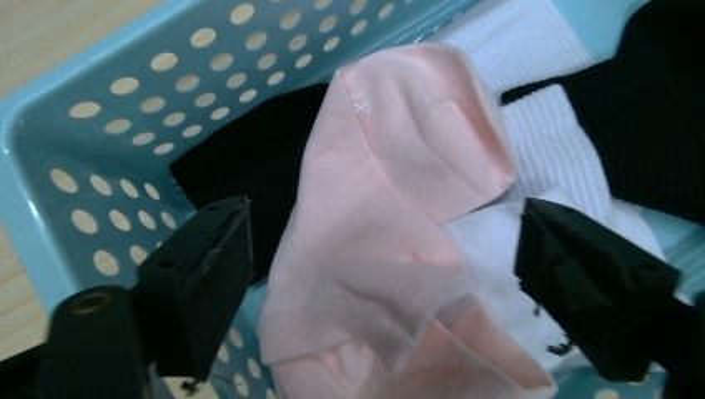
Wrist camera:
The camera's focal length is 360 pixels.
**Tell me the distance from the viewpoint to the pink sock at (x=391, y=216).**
0.152 metres

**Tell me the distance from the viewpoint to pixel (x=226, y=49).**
0.130 metres

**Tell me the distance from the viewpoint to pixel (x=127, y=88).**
0.119 metres

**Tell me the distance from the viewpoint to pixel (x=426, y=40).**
0.182 metres

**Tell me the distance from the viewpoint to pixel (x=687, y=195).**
0.155 metres

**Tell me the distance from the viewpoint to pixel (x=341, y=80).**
0.155 metres

